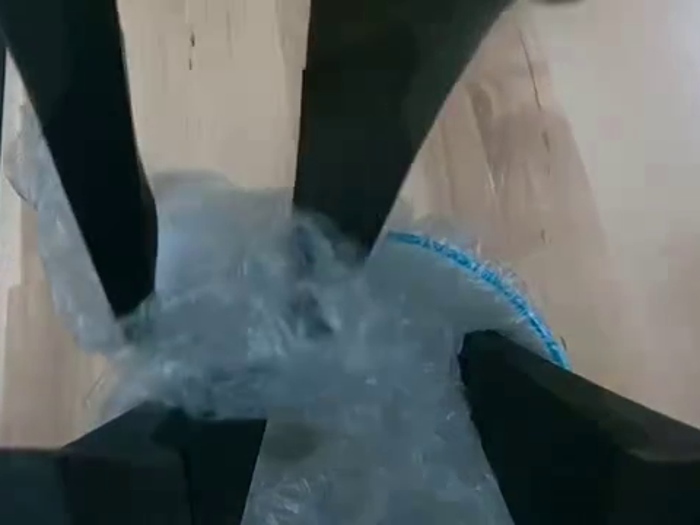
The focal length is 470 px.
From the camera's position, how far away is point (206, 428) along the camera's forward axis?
6.2cm

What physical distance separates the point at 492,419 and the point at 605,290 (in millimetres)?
120

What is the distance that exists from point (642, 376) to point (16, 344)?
0.230 metres

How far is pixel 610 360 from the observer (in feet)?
0.589

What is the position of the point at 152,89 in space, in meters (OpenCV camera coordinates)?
(-0.084, -0.073, 0.194)

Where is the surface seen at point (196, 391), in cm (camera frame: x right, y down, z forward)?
(-2.3, 2.0, 7.0)

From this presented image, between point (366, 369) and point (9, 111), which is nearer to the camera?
point (366, 369)

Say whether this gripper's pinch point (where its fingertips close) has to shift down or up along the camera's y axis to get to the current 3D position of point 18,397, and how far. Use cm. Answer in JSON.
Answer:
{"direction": "down", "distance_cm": 3.0}

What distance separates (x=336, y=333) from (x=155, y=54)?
16.8 centimetres

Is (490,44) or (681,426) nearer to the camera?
(681,426)

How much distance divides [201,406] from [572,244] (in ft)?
0.546

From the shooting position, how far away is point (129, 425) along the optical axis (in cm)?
6.0

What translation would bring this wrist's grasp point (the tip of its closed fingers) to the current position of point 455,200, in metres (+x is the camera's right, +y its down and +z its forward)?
(0.038, -0.044, 0.082)

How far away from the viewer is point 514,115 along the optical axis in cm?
20.2

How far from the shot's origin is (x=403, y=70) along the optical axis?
0.201 ft

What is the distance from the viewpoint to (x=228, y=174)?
0.187 meters

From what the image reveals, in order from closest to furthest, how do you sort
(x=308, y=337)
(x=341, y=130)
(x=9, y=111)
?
(x=341, y=130) < (x=308, y=337) < (x=9, y=111)

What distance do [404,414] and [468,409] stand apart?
0.045 ft

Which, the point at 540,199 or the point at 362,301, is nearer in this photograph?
the point at 362,301

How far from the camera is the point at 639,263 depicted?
19.0cm

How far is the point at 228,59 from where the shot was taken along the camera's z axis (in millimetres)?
200

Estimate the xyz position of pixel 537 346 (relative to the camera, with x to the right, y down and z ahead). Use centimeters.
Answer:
(3.8, 1.7, 10.0)

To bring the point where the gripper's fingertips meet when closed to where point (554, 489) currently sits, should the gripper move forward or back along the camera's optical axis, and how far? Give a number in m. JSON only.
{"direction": "back", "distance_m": 0.037}

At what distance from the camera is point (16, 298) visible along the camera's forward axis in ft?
0.555

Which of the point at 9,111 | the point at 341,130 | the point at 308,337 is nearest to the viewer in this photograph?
the point at 341,130

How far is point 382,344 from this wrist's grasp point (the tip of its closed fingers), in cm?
1.2

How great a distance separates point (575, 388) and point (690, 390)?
0.138m
